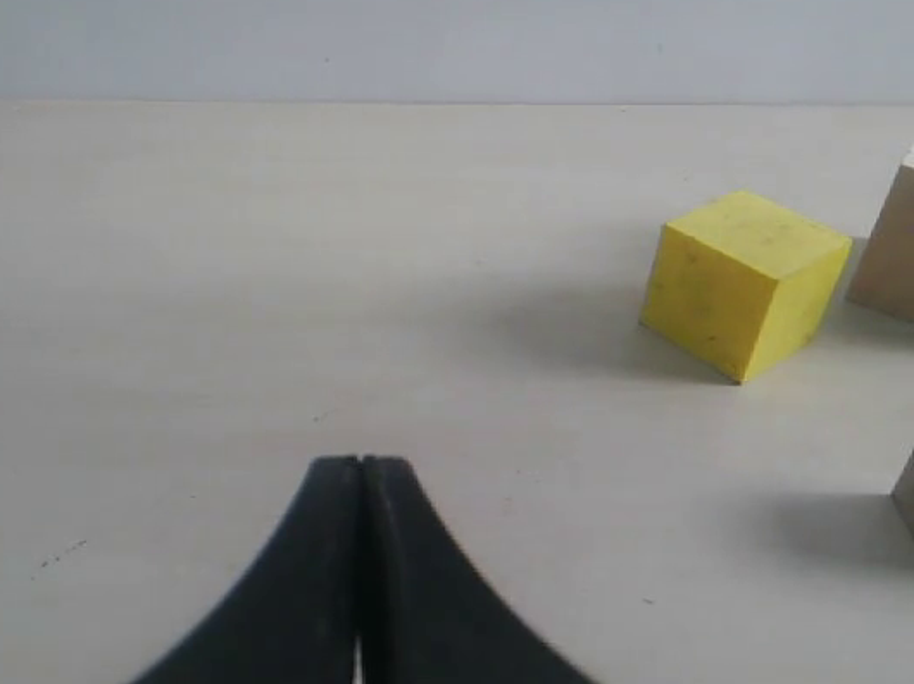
Which one is less far from the gripper tips: the medium bare wood cube at (882, 285) or the yellow cube at (747, 271)? Format: JSON
=> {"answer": "yellow cube"}
